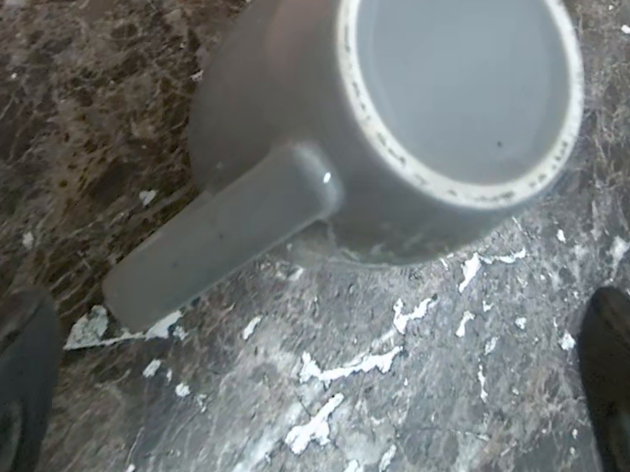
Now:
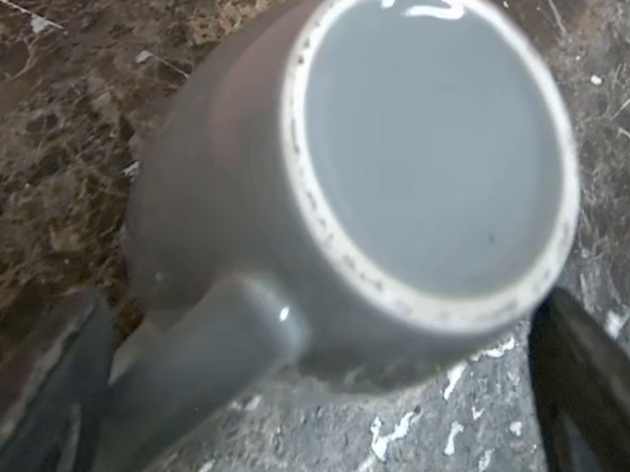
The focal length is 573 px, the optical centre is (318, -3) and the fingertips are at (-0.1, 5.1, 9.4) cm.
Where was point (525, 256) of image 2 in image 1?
[528, 159]
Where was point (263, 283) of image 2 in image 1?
[311, 151]
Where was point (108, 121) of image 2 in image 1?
[179, 33]
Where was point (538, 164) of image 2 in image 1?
[549, 88]
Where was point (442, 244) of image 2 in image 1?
[466, 139]
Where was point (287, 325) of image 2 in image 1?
[328, 186]
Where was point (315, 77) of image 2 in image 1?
out of view
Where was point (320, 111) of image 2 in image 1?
[369, 24]
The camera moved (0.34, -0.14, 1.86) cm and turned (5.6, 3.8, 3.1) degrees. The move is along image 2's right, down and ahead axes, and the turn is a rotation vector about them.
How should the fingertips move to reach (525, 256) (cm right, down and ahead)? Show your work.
Match in image 1: (528, 159)
Lens distortion: small
Corrected for the turn = (528, 159) rotated by (-5.6, -3.8, -3.1) degrees = (502, 206)
Disparity in y = 206 - 256 = -50 px
Pixels from centre = 206 - (-3) = 209 px
Depth = (focal length * move down - pixels from centre * move ahead) / disparity = (573 * (-0.14) - 209 * 1.86) / (-50) = (-80.22 - 388.74) / (-50) = -468.96 / (-50) = 9.4 cm
Right of the camera: about 3.4 cm
Down from the camera: about 4.0 cm
From the fingertips = (right, down, depth) - fingertips = (3.4, 4.0, 9.4) - (-0.1, 5.1, 9.4) = (3.5, -1.1, 0.0) cm
Between the fingers? maybe
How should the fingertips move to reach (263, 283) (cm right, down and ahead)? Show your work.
Match in image 1: (311, 151)
Lens distortion: small
Corrected for the turn = (311, 151) rotated by (-5.6, -3.8, -3.1) degrees = (282, 215)
Disparity in y = 215 - 283 = -68 px
Pixels from centre = 215 - (-3) = 218 px
Depth = (focal length * move down - pixels from centre * move ahead) / disparity = (573 * (-0.14) - 218 * 1.86) / (-68) = (-80.22 - 405.48) / (-68) = -485.7 / (-68) = 7.1 cm
Right of the camera: about -0.7 cm
Down from the camera: about 3.3 cm
From the fingertips = (right, down, depth) - fingertips = (-0.7, 3.3, 7.1) - (-0.1, 5.1, 9.4) = (-0.6, -1.8, -2.3) cm
Between the fingers? no
